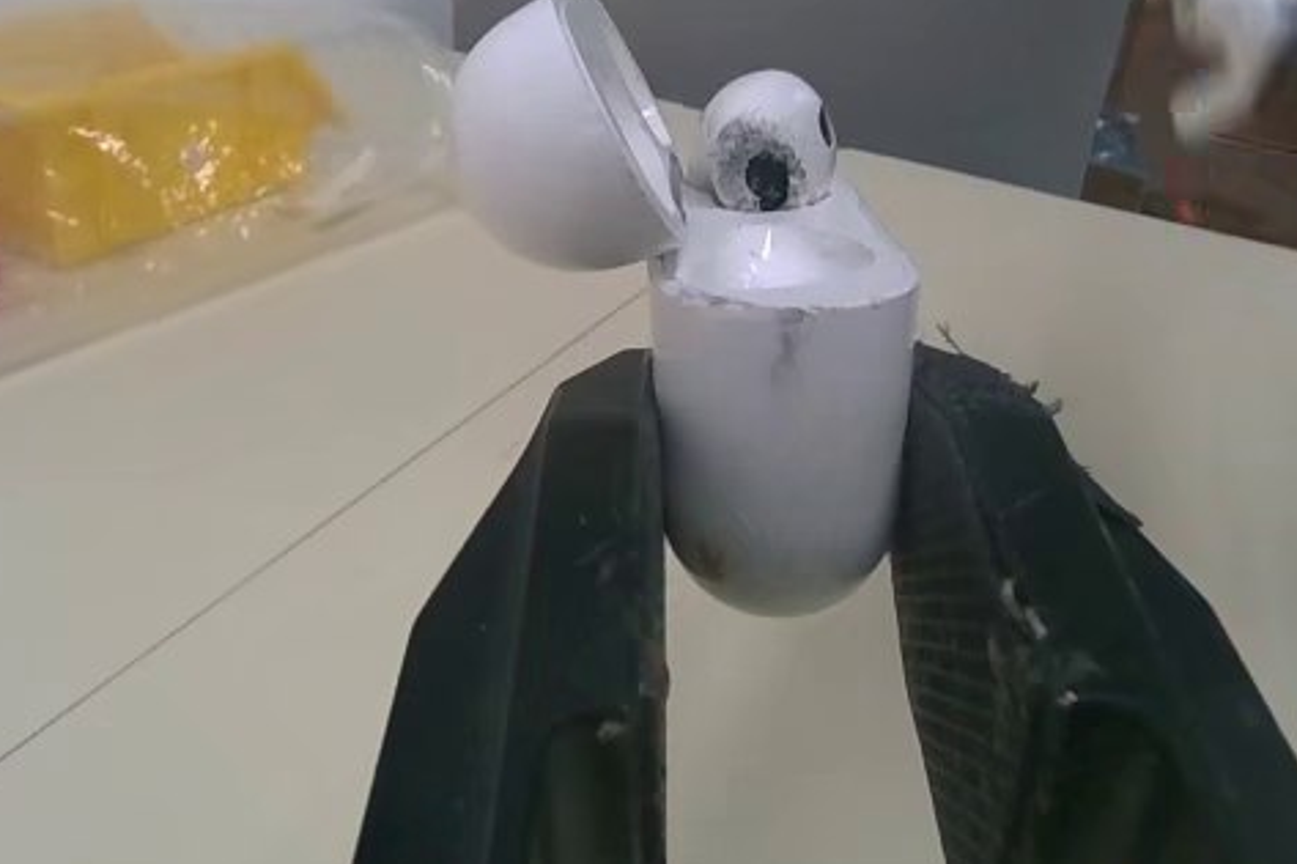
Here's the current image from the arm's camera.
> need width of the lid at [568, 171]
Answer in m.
0.016 m wide.
